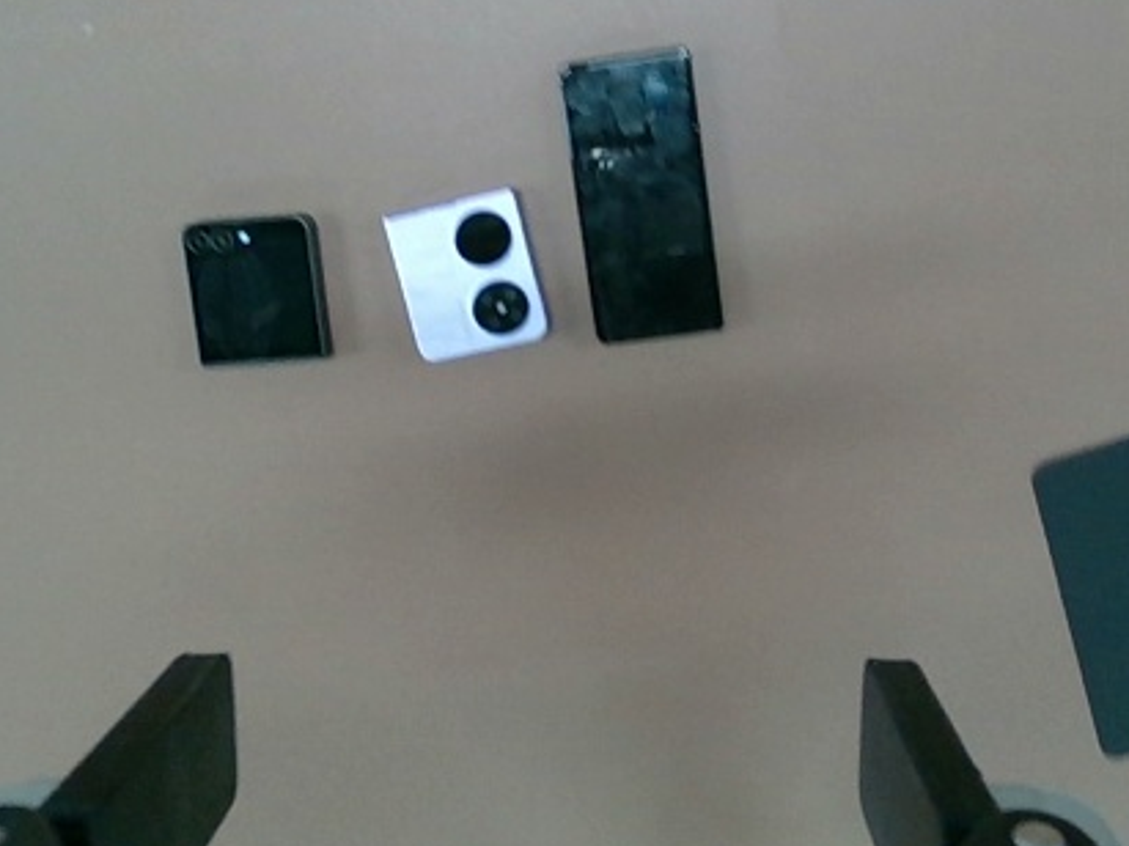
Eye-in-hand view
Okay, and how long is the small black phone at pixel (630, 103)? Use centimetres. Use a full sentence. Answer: The object referred to as the small black phone at pixel (630, 103) is roughly 15.4 centimetres long.
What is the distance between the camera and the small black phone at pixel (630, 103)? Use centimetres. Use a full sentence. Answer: The distance between the lens and the small black phone at pixel (630, 103) is 57.6 centimetres.
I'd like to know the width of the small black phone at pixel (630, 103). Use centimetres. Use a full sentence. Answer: The small black phone at pixel (630, 103) is roughly 7.1 centimetres across.
